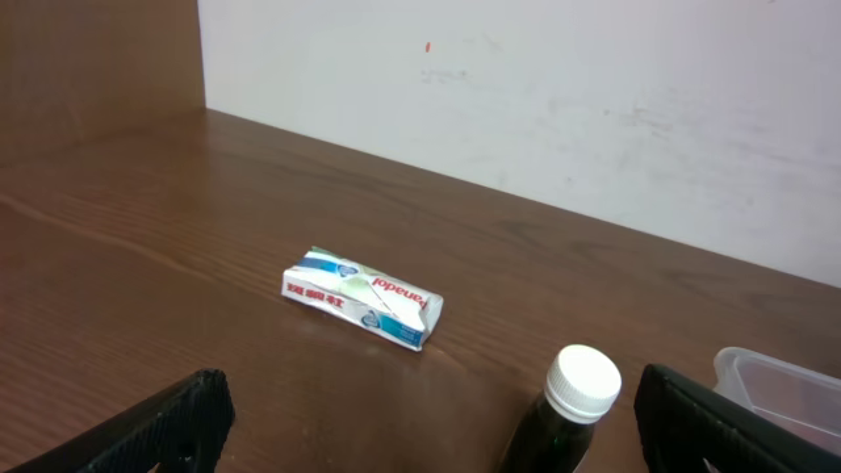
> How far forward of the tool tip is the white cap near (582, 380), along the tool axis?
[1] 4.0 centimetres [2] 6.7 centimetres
2
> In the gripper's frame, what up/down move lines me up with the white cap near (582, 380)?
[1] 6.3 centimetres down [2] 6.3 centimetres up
1
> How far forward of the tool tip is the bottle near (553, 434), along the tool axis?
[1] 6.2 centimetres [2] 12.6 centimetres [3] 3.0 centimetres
1
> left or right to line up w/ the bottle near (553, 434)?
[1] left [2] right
2
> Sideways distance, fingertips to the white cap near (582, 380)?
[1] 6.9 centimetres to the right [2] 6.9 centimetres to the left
1
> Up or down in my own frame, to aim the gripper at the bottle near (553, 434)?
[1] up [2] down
2
